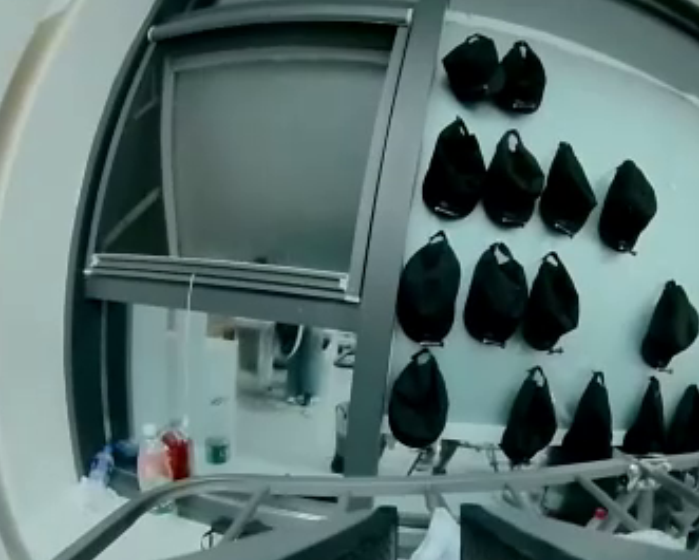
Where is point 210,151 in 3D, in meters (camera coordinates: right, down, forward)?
(-0.473, -0.437, 1.082)

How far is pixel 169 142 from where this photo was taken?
1.117m

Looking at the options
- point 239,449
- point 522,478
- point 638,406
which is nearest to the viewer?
point 522,478

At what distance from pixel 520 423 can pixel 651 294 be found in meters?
0.574

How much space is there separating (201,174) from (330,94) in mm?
489

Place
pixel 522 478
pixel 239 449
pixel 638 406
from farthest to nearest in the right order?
1. pixel 239 449
2. pixel 638 406
3. pixel 522 478

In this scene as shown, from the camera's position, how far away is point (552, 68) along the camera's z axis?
0.821 meters

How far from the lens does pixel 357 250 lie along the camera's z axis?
745 mm

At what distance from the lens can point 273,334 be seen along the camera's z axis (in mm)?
995

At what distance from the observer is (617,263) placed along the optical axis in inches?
28.34

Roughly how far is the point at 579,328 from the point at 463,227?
0.431 m

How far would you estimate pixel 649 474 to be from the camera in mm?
281

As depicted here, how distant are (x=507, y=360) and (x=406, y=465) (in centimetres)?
40.3

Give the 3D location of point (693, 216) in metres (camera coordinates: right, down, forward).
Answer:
(1.076, -0.279, 0.680)

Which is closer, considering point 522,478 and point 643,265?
point 522,478

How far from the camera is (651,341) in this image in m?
0.638

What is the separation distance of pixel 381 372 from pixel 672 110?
131.9 centimetres

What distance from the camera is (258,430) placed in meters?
1.000

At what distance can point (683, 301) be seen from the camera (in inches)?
23.51

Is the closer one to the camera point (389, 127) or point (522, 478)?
point (522, 478)

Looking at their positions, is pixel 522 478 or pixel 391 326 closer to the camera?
pixel 522 478

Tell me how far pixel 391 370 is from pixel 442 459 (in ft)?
0.949

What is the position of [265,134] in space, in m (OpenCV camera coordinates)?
(-0.277, -0.465, 1.034)
